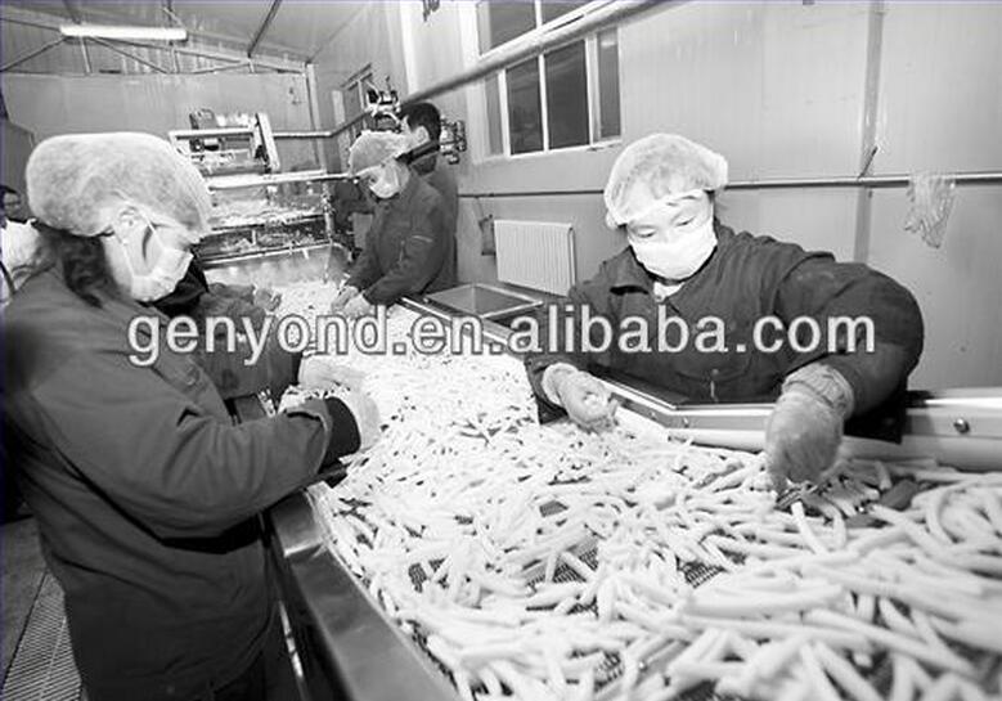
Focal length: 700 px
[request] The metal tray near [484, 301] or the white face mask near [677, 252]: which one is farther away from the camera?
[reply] the metal tray
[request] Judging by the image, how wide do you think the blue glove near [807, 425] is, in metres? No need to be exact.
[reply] about 0.11 m
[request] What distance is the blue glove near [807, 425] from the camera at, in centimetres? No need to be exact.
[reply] about 103 cm
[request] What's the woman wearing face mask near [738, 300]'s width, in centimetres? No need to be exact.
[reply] about 36 cm
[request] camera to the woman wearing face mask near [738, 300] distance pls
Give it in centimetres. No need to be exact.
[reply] about 146 cm
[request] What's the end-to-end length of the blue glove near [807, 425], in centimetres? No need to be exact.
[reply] about 20 cm
